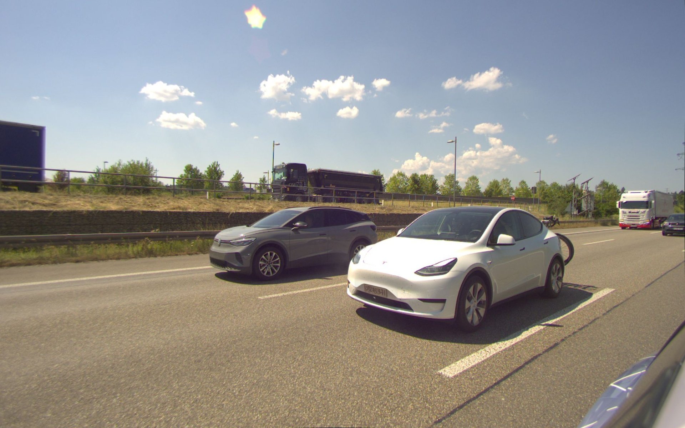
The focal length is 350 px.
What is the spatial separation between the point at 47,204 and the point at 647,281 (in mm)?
18162

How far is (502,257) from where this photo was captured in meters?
5.03

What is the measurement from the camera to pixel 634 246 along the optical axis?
1587 centimetres

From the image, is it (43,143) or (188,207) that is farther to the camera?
(43,143)

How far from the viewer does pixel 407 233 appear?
243 inches

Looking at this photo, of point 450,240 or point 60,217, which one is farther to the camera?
point 60,217

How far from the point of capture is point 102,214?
1328 centimetres

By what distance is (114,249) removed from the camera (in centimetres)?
1106

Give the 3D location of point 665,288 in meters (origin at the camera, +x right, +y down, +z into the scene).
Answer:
(6.43, 1.49, 6.96)

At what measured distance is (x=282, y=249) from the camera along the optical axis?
25.9 feet

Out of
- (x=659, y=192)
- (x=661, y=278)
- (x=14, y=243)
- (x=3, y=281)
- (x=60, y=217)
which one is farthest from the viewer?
(x=659, y=192)

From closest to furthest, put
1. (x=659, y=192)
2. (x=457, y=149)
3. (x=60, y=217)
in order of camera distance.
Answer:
(x=60, y=217) → (x=457, y=149) → (x=659, y=192)

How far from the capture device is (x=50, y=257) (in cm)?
983

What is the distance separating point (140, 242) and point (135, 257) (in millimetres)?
614

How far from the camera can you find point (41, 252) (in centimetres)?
990

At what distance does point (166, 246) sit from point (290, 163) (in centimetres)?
1736

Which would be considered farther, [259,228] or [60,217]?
[60,217]

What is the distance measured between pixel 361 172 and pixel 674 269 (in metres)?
25.9

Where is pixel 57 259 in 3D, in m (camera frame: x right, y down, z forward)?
(-7.81, 1.34, 9.88)

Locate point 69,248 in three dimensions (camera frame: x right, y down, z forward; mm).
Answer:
(-8003, 1097, 10539)

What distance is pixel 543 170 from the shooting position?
54.6 metres

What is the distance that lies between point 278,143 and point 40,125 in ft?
62.8

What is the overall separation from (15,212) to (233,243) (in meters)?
8.99
